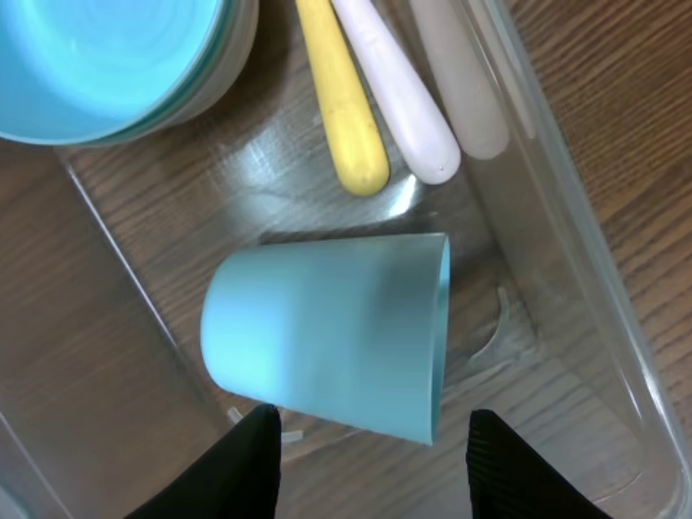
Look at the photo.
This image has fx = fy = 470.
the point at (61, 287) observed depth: 23.7 centimetres.
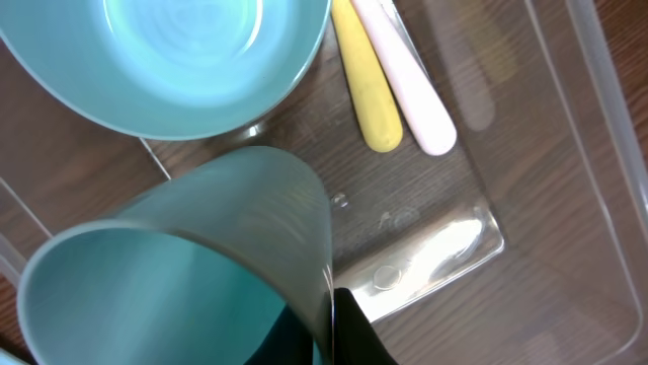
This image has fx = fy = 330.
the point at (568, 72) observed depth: 19.4 centimetres.
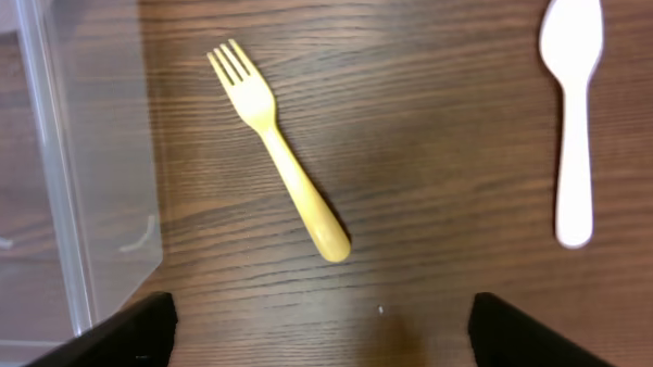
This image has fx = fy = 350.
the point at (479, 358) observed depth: 9.1 centimetres.
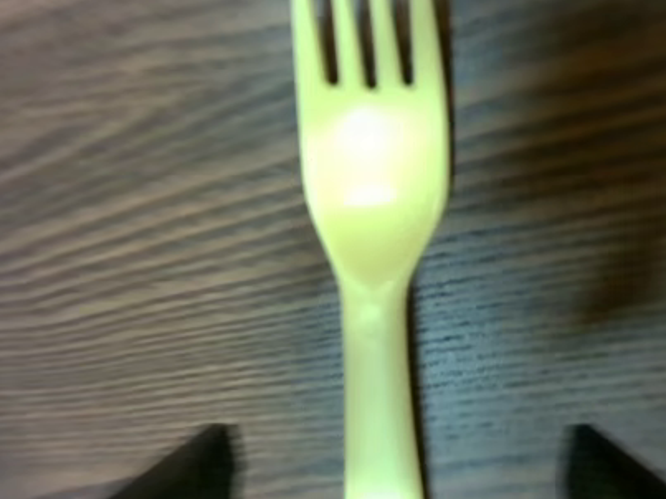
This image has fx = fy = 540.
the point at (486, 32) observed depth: 8.3 centimetres.
